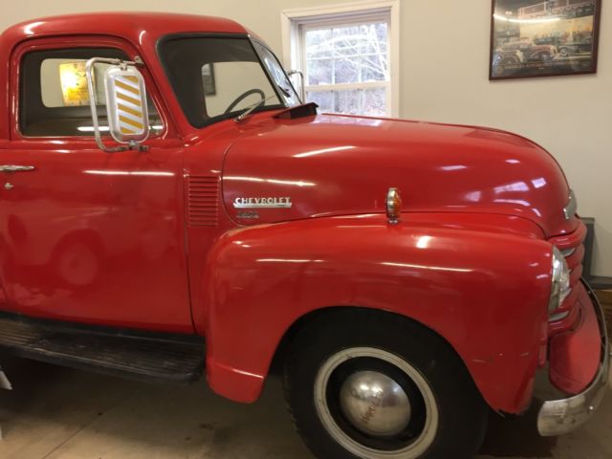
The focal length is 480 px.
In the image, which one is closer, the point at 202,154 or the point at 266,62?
the point at 202,154

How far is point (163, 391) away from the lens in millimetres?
2609

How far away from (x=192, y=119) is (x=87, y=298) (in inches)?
36.7

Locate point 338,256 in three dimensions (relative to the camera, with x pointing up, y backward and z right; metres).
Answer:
(-0.09, -1.57, 0.11)

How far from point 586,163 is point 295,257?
116 inches

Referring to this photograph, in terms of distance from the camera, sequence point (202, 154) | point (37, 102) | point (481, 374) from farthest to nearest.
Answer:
point (37, 102)
point (202, 154)
point (481, 374)

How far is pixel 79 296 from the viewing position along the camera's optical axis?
2.18 metres

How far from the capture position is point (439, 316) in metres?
1.49

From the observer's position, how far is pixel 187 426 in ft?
7.54

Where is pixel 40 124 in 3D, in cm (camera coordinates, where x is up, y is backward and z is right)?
(49, -225, -123)

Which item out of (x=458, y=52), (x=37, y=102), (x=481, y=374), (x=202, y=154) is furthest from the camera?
(x=458, y=52)

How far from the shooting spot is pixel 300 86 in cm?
328

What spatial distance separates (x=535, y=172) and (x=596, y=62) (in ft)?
7.32

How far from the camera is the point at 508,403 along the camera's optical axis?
151 centimetres

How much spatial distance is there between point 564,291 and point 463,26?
8.99 ft

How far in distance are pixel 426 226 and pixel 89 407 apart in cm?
198

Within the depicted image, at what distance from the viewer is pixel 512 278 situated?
1.42m

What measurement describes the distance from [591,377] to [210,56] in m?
2.08

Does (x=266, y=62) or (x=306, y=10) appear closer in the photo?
(x=266, y=62)

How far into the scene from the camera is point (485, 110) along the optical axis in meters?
3.76

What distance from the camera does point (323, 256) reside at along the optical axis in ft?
5.22

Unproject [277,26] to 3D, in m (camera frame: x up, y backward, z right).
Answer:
(1.74, -4.14, -0.24)

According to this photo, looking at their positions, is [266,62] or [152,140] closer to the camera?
[152,140]
